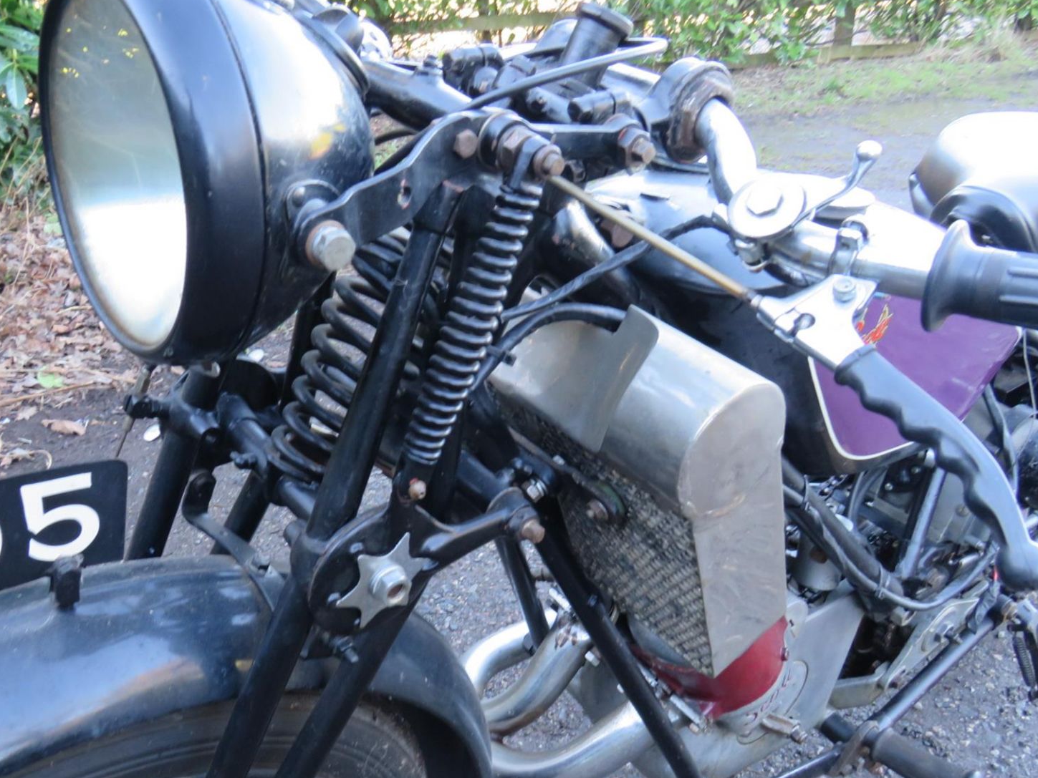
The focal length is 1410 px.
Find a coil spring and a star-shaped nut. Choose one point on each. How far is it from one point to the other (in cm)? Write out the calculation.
Coil spring: at (469, 322), depth: about 83.2 cm
Star-shaped nut: at (382, 582), depth: about 86.5 cm
Gap in the image plane: about 16.5 cm
Depth gap = 86.5 - 83.2 = 3.3 cm
Straight-line distance = sqrt(gap in the image plane^2 + depth gap^2) = sqrt(16.5^2 + 3.3^2) = 16.8 cm
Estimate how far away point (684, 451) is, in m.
0.86
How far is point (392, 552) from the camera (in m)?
0.87
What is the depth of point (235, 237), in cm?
73.8
